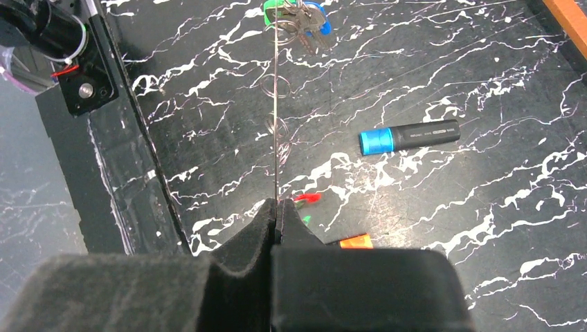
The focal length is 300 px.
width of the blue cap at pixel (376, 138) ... 3 cm
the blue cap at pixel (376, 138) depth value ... 33 cm
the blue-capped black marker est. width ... 3 cm
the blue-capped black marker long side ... 11 cm
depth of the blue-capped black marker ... 32 cm
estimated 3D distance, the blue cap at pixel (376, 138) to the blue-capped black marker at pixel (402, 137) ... 3 cm
